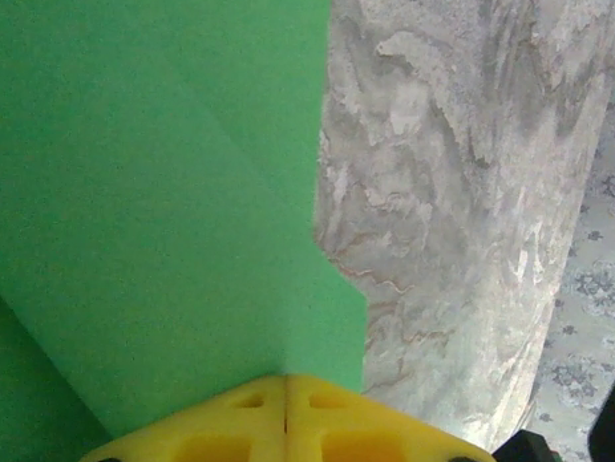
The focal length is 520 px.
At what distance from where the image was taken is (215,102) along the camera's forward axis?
0.252ft

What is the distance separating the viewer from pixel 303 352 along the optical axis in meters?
0.10

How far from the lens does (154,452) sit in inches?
2.57

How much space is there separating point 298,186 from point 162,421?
0.160 ft

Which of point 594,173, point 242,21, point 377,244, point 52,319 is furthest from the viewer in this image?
point 594,173

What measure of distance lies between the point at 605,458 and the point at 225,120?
0.14 m

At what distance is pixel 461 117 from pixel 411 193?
0.133 ft

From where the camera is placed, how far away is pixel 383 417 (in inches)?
2.93

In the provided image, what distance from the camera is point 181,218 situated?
65mm

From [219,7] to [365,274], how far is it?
0.09 metres

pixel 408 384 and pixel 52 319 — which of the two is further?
pixel 408 384

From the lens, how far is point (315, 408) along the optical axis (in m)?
0.08

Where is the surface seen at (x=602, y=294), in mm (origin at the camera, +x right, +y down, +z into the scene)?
(337, 72, 618)

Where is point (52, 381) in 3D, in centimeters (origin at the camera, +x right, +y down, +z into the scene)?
(-3.2, 1.9, 6.4)

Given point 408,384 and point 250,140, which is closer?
point 250,140

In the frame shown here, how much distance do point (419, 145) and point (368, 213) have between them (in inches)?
1.22

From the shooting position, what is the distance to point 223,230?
0.07 m

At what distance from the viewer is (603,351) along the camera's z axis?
0.62 m

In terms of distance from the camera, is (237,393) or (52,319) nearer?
(52,319)

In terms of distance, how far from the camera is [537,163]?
30.5 cm

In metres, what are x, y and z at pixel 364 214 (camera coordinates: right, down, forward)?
(0.015, -0.004, 0.138)

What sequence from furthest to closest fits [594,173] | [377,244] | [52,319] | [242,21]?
[594,173], [377,244], [242,21], [52,319]
